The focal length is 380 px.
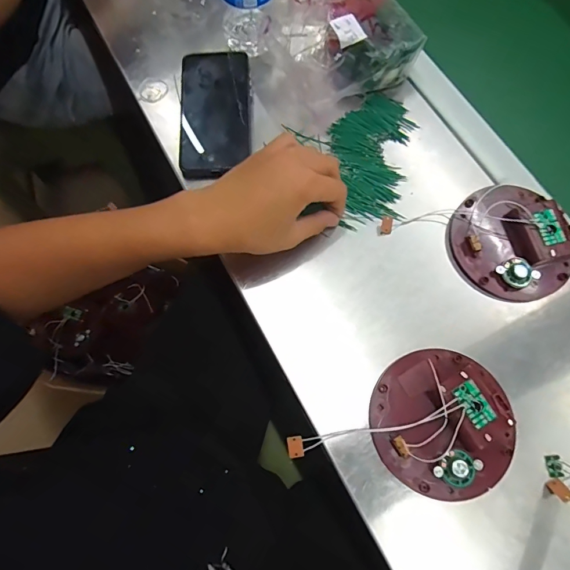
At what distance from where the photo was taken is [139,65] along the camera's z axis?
1.519 ft

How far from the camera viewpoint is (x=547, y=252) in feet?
1.211

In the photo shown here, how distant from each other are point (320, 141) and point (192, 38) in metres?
0.216

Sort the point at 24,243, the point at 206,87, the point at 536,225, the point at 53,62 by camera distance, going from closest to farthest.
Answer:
the point at 24,243, the point at 536,225, the point at 206,87, the point at 53,62

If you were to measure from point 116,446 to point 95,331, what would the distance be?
48.2 cm

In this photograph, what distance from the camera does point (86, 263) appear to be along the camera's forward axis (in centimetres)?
32.3

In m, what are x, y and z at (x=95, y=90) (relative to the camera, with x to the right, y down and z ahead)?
(-0.353, -0.363, 0.710)

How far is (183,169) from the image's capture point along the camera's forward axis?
40.7 cm

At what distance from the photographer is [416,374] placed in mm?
347

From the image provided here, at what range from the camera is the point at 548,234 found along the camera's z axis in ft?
1.216

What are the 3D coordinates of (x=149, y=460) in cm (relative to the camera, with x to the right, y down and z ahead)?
(-13.6, 17.6, 38.3)

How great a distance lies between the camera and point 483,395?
0.324m

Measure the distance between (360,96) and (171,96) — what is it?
0.220m

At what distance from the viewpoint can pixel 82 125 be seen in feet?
2.504

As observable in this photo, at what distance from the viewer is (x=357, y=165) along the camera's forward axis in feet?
1.365

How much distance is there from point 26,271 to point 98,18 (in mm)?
378

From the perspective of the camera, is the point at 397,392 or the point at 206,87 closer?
the point at 397,392

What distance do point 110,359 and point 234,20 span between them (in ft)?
2.166

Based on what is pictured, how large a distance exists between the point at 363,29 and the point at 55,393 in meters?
0.737

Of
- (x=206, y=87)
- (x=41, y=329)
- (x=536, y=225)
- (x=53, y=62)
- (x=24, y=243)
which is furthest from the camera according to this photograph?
(x=41, y=329)

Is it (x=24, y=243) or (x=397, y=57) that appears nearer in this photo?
(x=24, y=243)

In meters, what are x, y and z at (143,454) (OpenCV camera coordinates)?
(-0.142, 0.170, 0.382)

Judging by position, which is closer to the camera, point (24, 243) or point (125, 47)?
point (24, 243)
